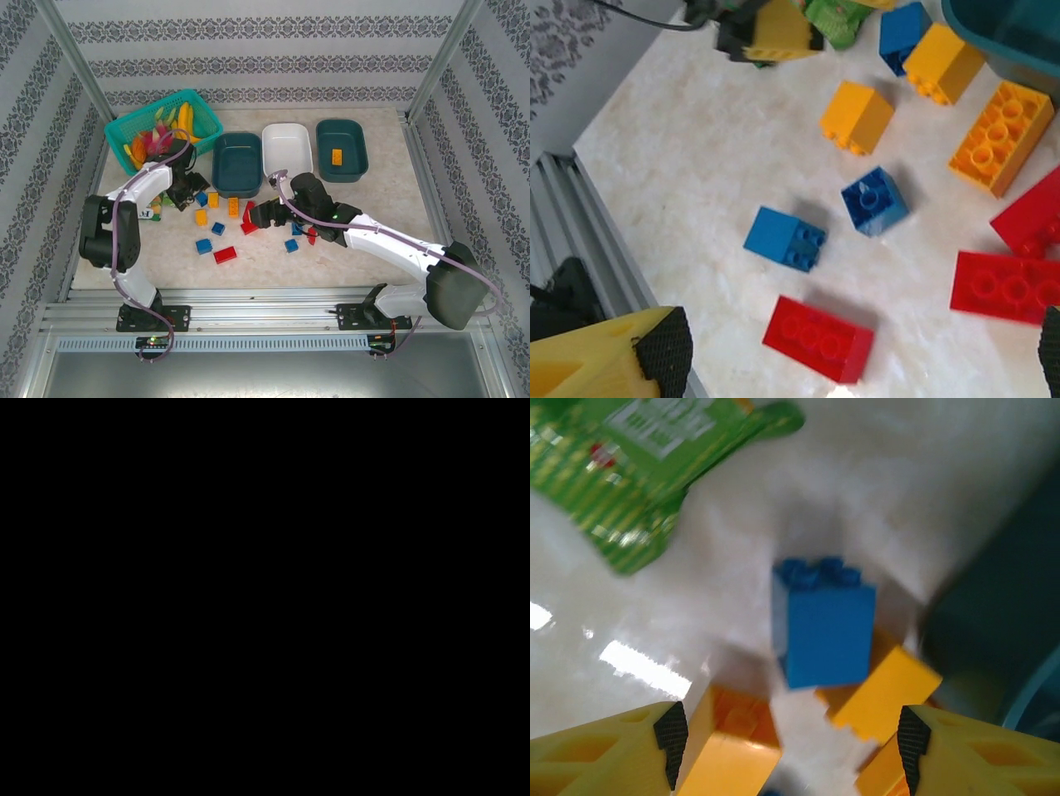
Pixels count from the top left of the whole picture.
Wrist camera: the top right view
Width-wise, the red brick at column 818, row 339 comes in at 33mm.
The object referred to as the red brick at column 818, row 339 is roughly 67mm long.
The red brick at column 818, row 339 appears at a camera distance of 268mm.
